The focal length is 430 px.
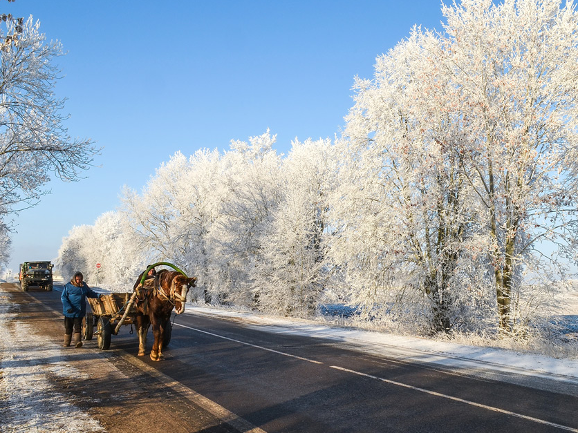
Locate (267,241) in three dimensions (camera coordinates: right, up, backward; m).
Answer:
(-1.39, -1.62, -27.85)

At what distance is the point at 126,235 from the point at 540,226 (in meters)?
35.5

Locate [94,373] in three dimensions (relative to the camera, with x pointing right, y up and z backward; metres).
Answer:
(-3.80, -3.07, -8.19)

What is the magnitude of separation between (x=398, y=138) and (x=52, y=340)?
14863 millimetres

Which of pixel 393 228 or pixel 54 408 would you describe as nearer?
pixel 54 408

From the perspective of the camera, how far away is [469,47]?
17002 mm

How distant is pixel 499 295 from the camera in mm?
16713

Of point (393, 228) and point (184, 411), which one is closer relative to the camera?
point (184, 411)

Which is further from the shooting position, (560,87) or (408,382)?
(560,87)

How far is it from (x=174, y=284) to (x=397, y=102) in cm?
1406

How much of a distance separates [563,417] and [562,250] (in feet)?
36.9

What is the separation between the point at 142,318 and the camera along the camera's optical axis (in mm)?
10386

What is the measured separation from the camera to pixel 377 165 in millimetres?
18927

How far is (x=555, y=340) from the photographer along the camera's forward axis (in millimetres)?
16332

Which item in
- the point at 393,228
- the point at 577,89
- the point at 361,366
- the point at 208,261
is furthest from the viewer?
the point at 208,261

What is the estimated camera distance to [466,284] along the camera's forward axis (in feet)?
55.2

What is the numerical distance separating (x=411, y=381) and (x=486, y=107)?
37.8 ft

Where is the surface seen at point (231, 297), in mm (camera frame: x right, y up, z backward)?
(-4692, -6601, -34480)

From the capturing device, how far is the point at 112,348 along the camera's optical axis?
11146 millimetres

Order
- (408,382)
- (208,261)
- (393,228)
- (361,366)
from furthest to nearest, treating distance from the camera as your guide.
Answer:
(208,261) > (393,228) > (361,366) > (408,382)

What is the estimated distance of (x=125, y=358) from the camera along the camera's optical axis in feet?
31.8

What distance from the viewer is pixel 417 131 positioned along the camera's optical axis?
1776 centimetres

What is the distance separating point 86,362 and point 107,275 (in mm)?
73881
